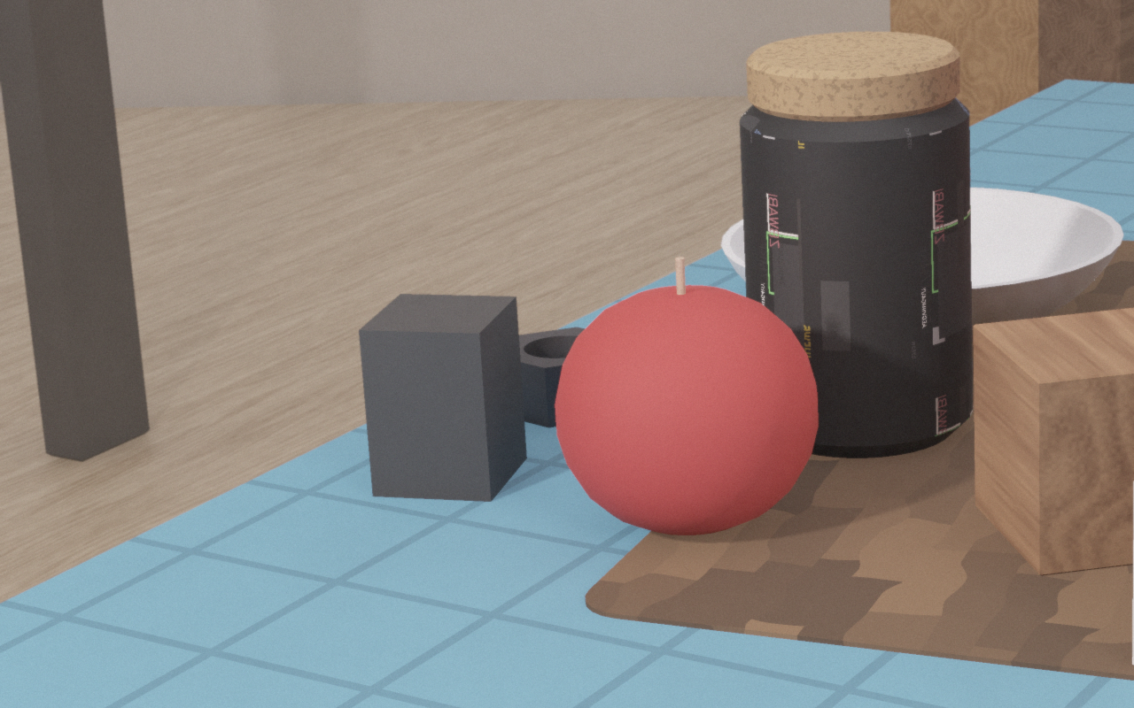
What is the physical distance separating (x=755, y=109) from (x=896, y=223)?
0.187 feet

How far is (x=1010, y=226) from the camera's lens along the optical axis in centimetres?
97.0

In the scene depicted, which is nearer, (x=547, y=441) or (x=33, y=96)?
(x=547, y=441)

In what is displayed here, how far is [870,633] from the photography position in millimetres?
678

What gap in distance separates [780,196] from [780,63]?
3.9 centimetres

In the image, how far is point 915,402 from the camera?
0.794 m

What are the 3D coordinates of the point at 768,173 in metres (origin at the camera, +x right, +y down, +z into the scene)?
(0.060, -0.053, 0.784)

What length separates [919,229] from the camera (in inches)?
30.65

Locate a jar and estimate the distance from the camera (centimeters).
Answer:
(865,230), 77.5 centimeters

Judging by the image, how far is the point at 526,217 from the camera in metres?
3.697

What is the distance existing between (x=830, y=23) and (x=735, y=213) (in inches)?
30.70

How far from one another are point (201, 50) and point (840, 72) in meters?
3.847

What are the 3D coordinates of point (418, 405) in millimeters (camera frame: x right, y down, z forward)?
(-44, 15, 786)

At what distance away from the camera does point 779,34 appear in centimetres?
434.0

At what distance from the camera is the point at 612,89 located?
4.418 m

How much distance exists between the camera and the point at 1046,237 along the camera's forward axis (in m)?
0.957

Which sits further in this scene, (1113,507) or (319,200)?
(319,200)

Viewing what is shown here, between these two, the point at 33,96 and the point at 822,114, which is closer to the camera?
the point at 822,114
